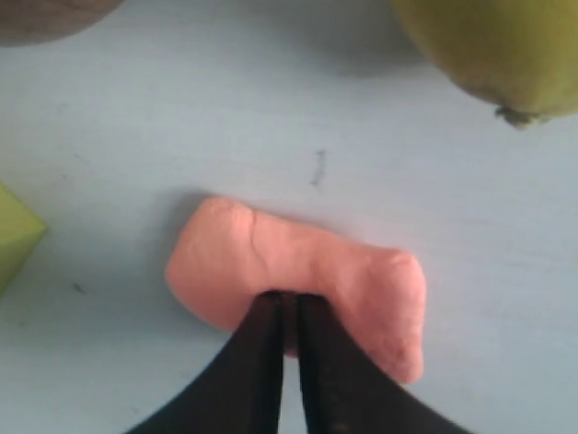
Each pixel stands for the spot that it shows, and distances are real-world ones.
The segment joining the point at column 399, row 326 and the point at column 389, row 414 has a length of 0.038 m.
The picture puts the point at column 399, row 326 at a depth of 0.104 m.
The point at column 323, row 99 appears at a camera distance of 0.113 m.
Relative to the camera, the point at column 227, row 299 sits at a depth of 0.114 m.
